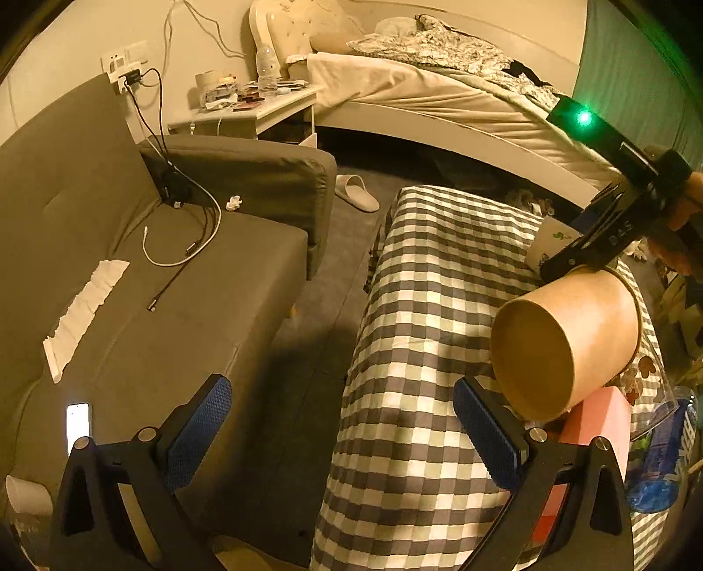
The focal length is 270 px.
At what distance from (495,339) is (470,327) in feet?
0.085

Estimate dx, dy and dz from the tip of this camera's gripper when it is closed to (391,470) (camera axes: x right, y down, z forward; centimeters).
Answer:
(2.7, 5.3, -1.1)

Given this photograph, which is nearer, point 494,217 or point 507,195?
point 494,217

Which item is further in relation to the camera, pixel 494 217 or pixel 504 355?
pixel 494 217

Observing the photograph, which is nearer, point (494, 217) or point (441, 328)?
point (441, 328)

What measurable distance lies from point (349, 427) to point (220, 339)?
304 millimetres

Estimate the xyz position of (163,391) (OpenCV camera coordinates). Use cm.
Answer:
(-27.0, 13.8, 33.0)

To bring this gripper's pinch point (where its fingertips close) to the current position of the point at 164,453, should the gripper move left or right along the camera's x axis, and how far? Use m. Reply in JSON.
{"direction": "left", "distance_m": 0.051}

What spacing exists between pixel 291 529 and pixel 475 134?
4.705 feet

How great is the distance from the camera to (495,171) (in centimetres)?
116.7

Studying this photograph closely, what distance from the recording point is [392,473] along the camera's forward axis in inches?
4.64

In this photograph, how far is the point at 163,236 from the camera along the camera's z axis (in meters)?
0.507

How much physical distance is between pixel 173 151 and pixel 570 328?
29.79 inches

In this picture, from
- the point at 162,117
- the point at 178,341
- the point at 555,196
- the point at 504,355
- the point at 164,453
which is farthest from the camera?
the point at 555,196

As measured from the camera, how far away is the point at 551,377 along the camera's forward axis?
0.101 meters

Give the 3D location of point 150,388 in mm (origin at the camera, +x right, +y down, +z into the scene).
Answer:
(-298, 136, 328)

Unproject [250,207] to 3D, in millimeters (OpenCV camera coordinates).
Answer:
(-203, -210, 557)

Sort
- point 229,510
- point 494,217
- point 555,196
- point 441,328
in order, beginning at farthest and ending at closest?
point 555,196
point 229,510
point 494,217
point 441,328

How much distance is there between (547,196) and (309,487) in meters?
1.607

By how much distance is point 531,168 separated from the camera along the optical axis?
85.4 cm

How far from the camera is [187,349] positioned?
37.2 cm

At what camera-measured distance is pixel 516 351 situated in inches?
5.07

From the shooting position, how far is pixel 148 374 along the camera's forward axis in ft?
1.114

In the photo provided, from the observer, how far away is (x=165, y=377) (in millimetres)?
342

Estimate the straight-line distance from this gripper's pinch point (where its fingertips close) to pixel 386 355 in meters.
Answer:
0.040

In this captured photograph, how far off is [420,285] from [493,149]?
3.588 feet

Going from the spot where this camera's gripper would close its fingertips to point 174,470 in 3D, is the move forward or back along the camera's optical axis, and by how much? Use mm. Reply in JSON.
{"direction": "back", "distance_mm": 72}
